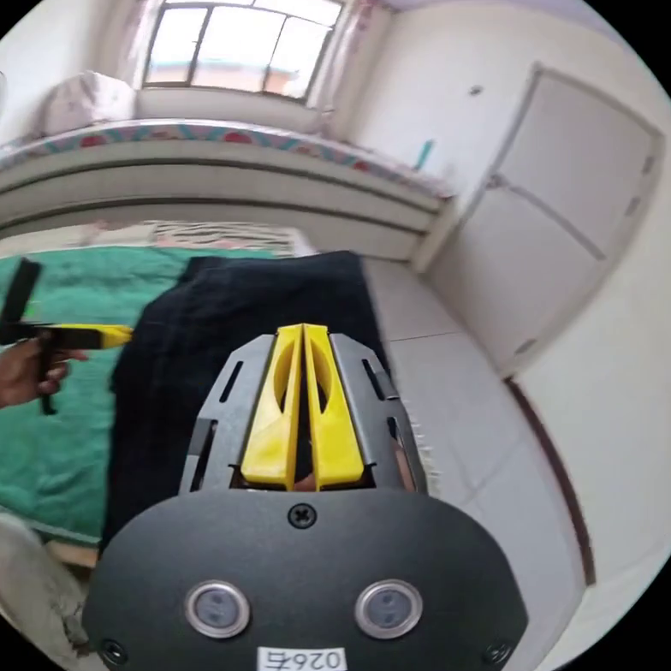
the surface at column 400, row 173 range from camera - 1.78 metres
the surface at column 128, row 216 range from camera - 1.19 metres
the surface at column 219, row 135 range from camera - 1.10 metres
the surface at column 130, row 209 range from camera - 1.16 metres
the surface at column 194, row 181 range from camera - 1.27 metres
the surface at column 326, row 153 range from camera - 1.47 metres
